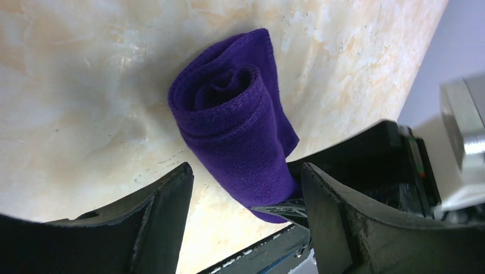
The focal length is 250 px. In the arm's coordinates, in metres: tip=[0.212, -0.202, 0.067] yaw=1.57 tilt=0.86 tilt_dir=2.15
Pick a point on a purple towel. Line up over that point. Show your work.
Purple towel: at (239, 136)
Where the gripper would land: (191, 138)
Gap right in the picture ≈ -0.005 m, after correcting for the viewing angle (in raw pixels, the point is right of the landing spot)
Gap up in the picture ≈ 0.023 m
Picture right, in the arm's axes = (cos(yaw), sin(yaw)) = (cos(1.57), sin(1.57)) = (0.001, 1.000)
Picture up, in the arm's axes = (-sin(yaw), cos(yaw)) = (-1.000, 0.001)
Move = gap right · picture right + gap up · picture up = -0.005 · (0.001, 1.000) + 0.023 · (-1.000, 0.001) = (-0.023, -0.005) m
New position = tip + move = (0.212, -0.202) + (-0.023, -0.005) = (0.189, -0.207) m
Distance to move = √((-0.023)² + (-0.005)²) = 0.024 m
Already lined up (within 0.02 m)? 0.024 ≥ 0.02, so no
